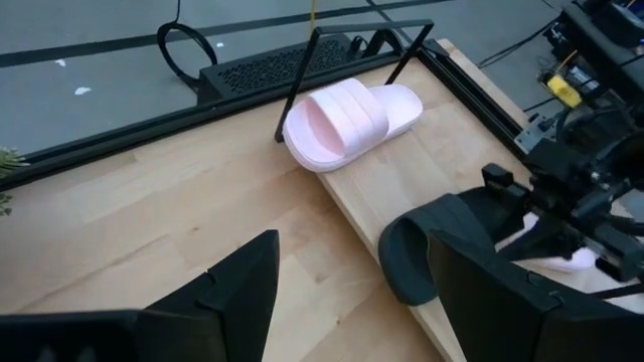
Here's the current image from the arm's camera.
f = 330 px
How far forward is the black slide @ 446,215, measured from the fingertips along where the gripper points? About 24 centimeters
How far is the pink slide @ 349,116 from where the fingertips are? About 29 centimeters
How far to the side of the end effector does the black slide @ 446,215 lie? Right by 13 centimeters
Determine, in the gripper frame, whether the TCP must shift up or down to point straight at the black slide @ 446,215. Down
